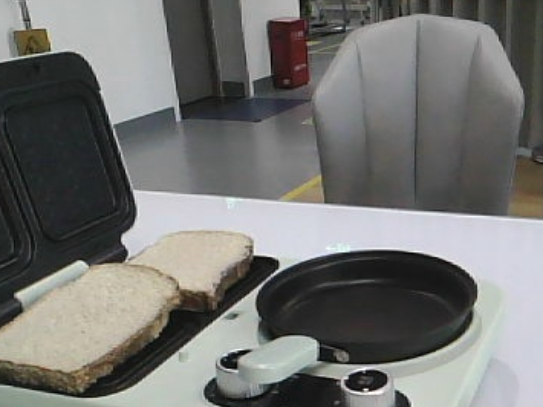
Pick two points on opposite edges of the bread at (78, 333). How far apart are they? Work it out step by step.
Physical span ≈ 13.3 cm
Edge pixels: (10, 382), (162, 273)
Apparent span = √((162 − 10)² + (382 − 273)²) = 187 px
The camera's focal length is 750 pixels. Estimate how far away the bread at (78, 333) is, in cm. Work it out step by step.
Distance = focal length × physical span ÷ apparent span = 750 × 13.3 ÷ 187 = 53.3 cm
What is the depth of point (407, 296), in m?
0.60
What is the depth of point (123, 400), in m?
0.47
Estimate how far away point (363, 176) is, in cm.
183.2
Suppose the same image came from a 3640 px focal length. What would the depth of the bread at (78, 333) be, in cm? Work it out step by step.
Distance = focal length × physical span ÷ apparent span = 3640 × 13.3 ÷ 187 = 258.9 cm
